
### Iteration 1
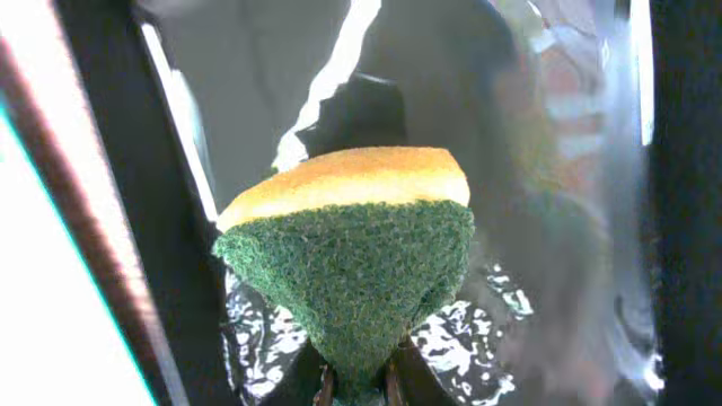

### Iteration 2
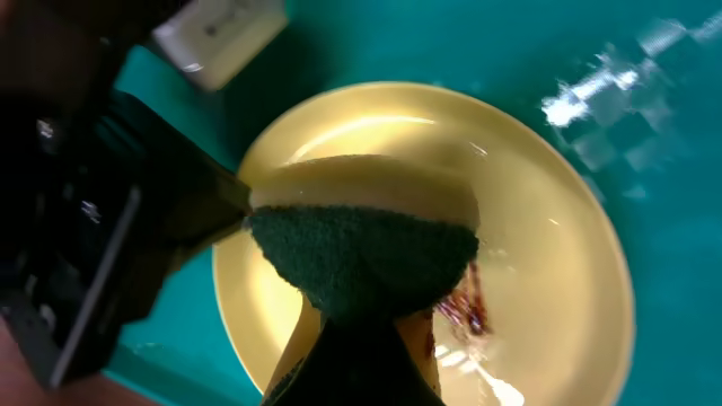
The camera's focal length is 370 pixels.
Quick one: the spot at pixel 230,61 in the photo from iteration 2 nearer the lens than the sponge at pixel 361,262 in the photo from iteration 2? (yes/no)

no

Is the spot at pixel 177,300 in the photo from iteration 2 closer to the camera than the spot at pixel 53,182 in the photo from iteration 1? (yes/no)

no

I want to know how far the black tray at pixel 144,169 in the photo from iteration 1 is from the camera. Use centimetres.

12.4

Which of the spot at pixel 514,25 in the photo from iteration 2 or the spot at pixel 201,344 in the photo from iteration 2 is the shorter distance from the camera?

spot at pixel 514,25 in the photo from iteration 2

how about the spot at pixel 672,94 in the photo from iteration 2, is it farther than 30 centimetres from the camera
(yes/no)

no

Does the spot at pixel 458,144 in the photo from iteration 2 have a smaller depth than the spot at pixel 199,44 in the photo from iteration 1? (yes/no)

no

